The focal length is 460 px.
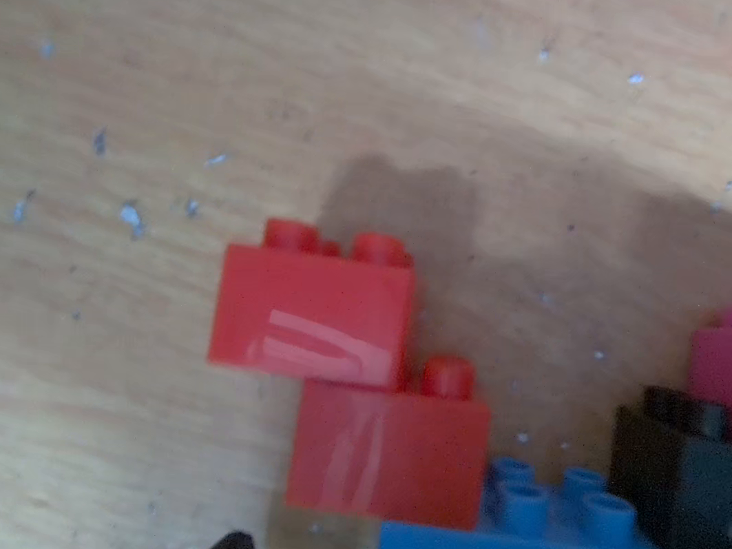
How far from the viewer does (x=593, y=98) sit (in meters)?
0.105

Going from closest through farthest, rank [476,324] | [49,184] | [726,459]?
1. [726,459]
2. [476,324]
3. [49,184]

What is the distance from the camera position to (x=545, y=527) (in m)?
0.076

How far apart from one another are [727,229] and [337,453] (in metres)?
0.101

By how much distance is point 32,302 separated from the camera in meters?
0.125

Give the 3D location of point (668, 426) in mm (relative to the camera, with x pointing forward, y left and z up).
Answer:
(79, -59, -28)

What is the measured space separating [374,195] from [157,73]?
0.058 meters

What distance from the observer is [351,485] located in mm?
80

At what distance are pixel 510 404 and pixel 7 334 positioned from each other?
11.5 cm

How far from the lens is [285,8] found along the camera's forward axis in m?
0.121

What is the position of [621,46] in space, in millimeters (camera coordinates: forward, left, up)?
(105, -63, 53)

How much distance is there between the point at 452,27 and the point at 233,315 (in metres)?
0.081

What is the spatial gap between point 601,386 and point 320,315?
0.220 feet

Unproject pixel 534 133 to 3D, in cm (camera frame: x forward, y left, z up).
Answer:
(10.7, -4.1, 3.2)

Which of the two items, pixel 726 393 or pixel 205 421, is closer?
pixel 726 393

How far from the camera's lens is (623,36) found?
105 mm

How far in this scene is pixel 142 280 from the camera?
0.121 meters

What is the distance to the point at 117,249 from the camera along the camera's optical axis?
0.403ft

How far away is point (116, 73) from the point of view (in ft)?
0.414

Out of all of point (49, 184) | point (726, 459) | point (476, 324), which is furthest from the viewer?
point (49, 184)

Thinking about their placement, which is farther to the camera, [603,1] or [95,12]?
[95,12]

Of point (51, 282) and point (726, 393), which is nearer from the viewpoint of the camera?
point (726, 393)
